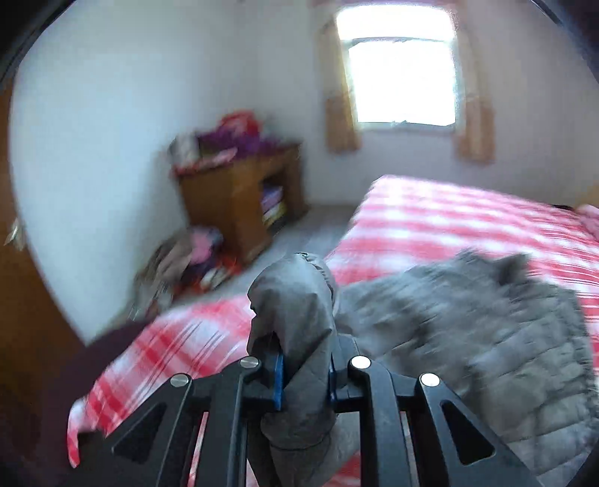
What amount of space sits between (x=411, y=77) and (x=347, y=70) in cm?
65.3

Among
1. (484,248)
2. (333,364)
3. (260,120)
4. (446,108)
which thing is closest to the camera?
(333,364)

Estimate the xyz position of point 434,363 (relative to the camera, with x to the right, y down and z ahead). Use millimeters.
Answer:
(188, 147, 266)

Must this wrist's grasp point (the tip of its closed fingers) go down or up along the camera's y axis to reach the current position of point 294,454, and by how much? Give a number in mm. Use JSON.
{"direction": "down", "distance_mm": 43}

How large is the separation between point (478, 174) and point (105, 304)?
3.405 meters

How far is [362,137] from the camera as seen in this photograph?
2.089 metres

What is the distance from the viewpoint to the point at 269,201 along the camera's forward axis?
2028 millimetres

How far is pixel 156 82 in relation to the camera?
1.161 m

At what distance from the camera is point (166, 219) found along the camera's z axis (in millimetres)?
1627

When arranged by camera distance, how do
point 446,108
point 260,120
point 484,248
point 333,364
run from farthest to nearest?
point 260,120, point 446,108, point 484,248, point 333,364

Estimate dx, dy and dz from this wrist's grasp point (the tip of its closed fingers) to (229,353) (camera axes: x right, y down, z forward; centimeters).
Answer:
(-12.5, 13.1, 24.4)

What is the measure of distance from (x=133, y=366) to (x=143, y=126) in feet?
5.544

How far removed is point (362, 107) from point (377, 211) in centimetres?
177.6

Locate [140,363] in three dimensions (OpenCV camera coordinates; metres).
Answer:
(-0.320, 0.209, 0.350)

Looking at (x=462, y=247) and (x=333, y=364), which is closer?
(x=333, y=364)

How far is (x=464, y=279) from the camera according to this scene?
41.3cm

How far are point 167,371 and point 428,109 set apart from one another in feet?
8.698

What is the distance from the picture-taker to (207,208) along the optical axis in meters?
1.696

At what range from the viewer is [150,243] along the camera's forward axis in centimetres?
152.6

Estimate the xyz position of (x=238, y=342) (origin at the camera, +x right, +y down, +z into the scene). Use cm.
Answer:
(-11.6, 15.3, 40.1)

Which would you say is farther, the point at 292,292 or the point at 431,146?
the point at 431,146

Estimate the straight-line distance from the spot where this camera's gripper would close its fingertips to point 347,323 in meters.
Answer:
0.267

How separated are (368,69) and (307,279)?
103.28 inches

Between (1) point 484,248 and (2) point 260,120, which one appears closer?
(1) point 484,248

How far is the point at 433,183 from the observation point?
4.094 ft

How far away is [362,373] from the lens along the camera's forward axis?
0.070 m

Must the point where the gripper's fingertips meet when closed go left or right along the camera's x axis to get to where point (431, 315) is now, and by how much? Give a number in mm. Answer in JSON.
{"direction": "right", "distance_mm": 212}
